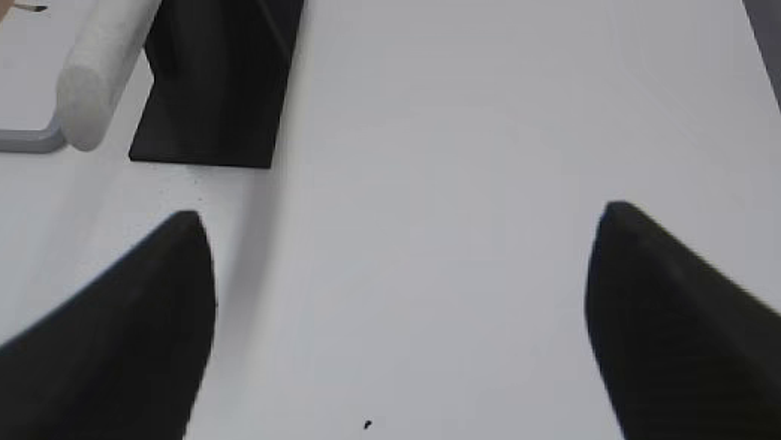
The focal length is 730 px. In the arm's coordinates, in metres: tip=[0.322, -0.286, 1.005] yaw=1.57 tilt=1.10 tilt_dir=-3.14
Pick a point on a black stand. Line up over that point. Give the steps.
Black stand: at (223, 6)
Going straight down, the gripper lands: below the picture
Offset right in the picture ~ -0.095 m
Offset up in the picture ~ 0.240 m
Picture right, in the arm's axes = (cos(yaw), sin(yaw)) = (cos(1.57), sin(1.57)) = (0.001, 1.000)
Picture up, in the arm's axes = (-sin(yaw), cos(yaw)) = (-1.000, 0.001)
Move = offset right * picture right + offset up * picture up = -0.095 * (0.001, 1.000) + 0.240 * (-1.000, 0.001) = (-0.240, -0.095) m
Target = tip + move = (0.322, -0.286) + (-0.240, -0.095) = (0.082, -0.381) m
Distance to move = sqrt((-0.240)**2 + (-0.095)**2) = 0.258 m
Already lined up (within 0.02 m)? 0.258 >= 0.02, so no
